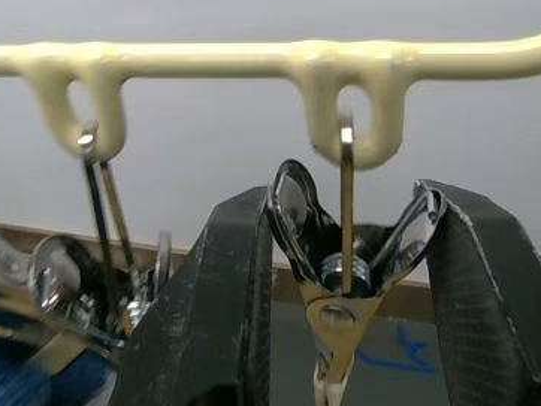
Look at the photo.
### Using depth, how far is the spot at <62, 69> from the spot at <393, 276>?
about 3 in

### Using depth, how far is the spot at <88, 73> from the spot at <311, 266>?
about 2 in

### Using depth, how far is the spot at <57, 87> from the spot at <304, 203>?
about 2 in

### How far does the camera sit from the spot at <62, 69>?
about 4 in

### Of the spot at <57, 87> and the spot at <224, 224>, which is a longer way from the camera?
the spot at <57, 87>

